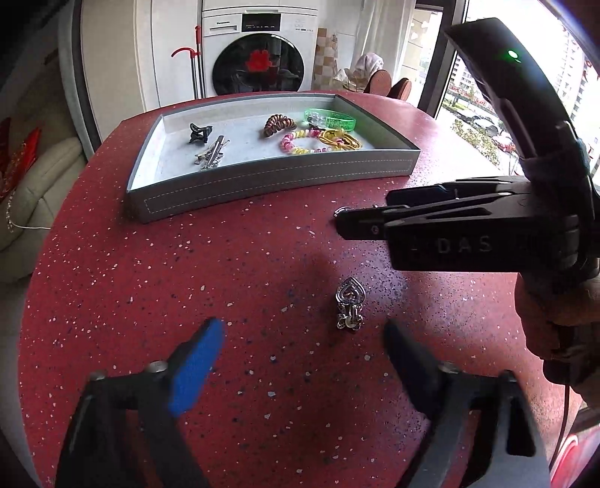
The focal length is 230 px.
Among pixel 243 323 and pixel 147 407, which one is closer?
pixel 147 407

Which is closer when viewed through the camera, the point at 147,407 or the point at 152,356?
the point at 147,407

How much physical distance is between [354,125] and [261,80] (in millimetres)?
1075

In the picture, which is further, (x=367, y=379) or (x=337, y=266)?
(x=337, y=266)

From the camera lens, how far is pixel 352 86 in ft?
2.926

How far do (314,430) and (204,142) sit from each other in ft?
0.993

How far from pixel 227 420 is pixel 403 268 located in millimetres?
115

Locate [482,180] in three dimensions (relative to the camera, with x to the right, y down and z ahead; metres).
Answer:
(0.130, -0.055, 0.123)

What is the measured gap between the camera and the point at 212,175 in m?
0.160

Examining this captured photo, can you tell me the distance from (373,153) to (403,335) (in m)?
0.174

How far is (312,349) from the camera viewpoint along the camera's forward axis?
0.124 meters

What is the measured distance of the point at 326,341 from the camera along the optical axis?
5.02 inches

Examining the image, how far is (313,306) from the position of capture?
14.0cm

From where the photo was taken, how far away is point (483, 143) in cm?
280.3

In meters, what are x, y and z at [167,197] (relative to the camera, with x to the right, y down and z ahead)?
(-0.108, -0.047, 0.157)

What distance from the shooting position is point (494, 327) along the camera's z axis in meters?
0.136

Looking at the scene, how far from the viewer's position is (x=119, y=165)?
0.231 meters

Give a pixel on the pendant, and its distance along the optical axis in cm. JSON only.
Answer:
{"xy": [348, 304], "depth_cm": 13.5}
